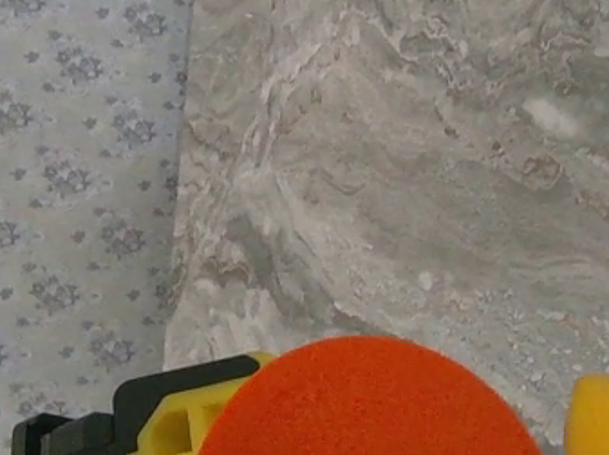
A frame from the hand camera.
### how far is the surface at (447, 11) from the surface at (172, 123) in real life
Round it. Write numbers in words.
Forty-three centimetres

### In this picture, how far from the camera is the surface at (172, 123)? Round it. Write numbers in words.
Seventy-five centimetres

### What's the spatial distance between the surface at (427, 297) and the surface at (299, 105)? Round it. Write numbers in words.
Nineteen centimetres

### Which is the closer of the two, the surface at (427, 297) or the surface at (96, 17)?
The surface at (427, 297)

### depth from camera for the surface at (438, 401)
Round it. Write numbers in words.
Ten centimetres

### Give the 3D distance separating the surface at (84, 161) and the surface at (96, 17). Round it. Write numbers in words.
Fifteen centimetres

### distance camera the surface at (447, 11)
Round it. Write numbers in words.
Thirty-nine centimetres

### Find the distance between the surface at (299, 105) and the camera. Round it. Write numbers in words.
Fifty-one centimetres

